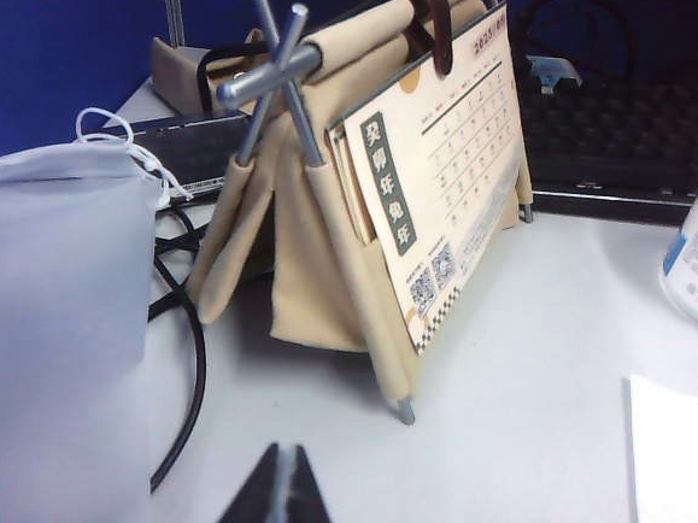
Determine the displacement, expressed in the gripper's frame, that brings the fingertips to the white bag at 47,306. Go 134 mm to the left, 81 mm down and 151 mm forward.
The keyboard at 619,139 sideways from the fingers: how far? I'd say 202 mm to the right.
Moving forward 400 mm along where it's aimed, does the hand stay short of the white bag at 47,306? No.
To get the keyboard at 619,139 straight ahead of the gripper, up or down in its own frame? For pointing at the keyboard at 619,139, the required vertical shift in the gripper frame is down.
